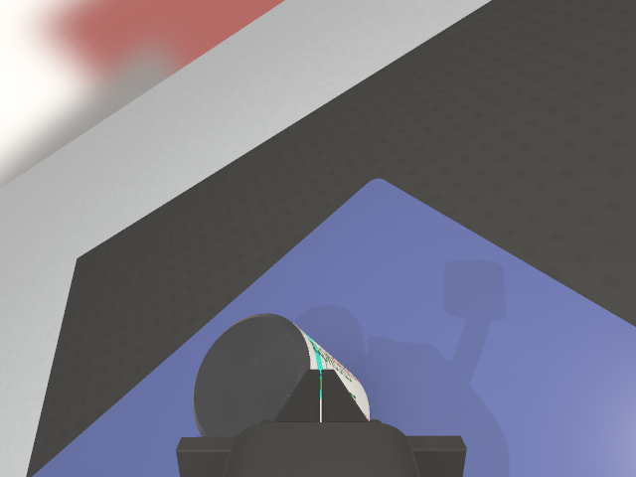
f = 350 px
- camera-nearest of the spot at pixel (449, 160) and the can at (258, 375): the can at (258, 375)
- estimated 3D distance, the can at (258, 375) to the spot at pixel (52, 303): 272.2 cm
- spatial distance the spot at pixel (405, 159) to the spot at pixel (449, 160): 4.8 cm
